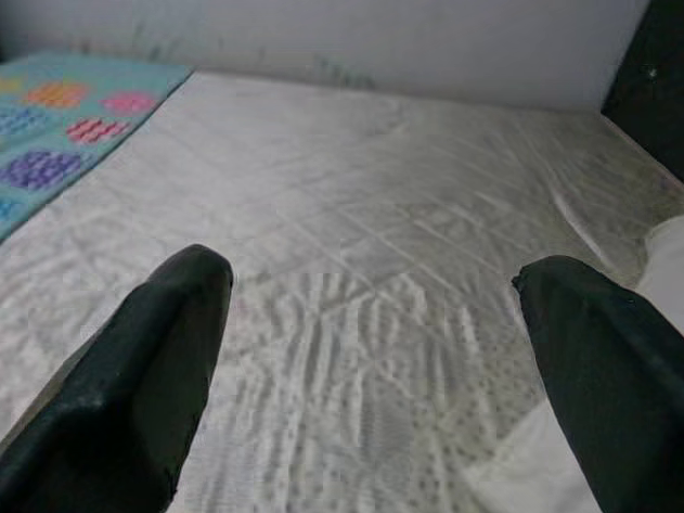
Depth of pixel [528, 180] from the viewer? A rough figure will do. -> It's about 95cm away.
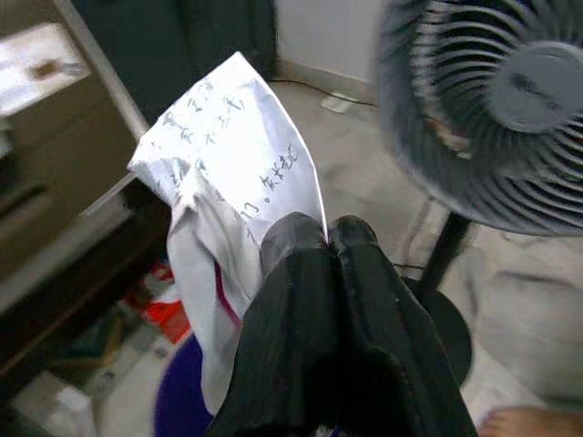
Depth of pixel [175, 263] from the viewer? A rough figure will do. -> It's about 10cm away.
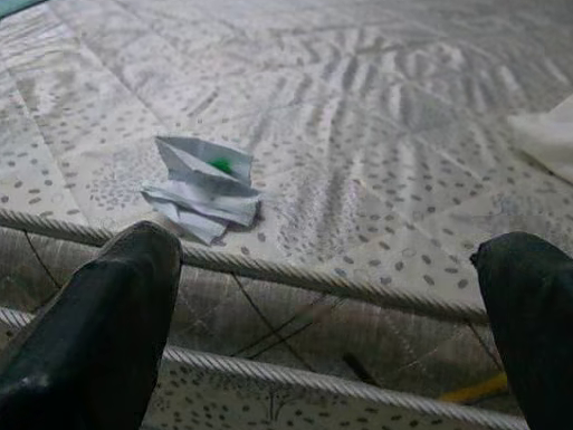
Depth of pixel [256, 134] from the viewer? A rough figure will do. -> It's about 43cm away.
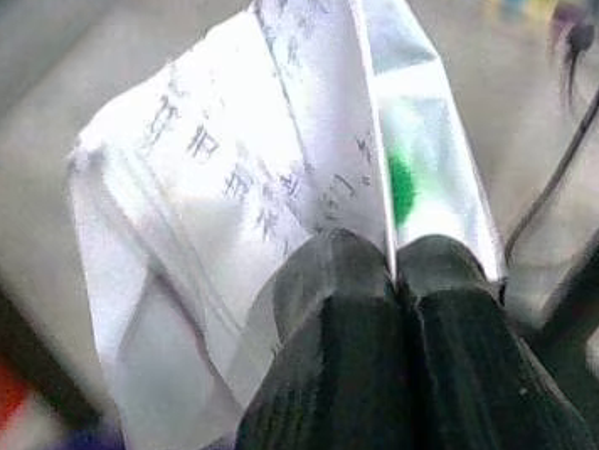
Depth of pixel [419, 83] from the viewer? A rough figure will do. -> It's about 12cm away.
